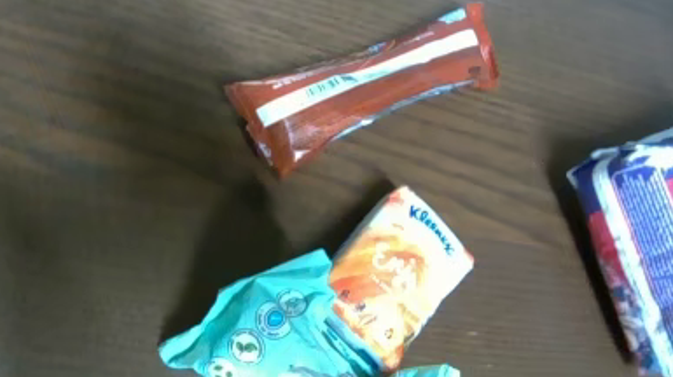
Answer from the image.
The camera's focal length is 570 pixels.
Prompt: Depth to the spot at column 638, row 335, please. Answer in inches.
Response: 12.6 in

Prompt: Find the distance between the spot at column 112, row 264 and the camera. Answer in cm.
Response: 23.0 cm

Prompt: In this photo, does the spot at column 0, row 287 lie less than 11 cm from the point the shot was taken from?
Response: No

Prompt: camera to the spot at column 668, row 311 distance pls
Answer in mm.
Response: 306 mm

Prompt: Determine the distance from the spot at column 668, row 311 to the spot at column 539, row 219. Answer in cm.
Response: 7.7 cm

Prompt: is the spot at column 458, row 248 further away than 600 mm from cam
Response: No

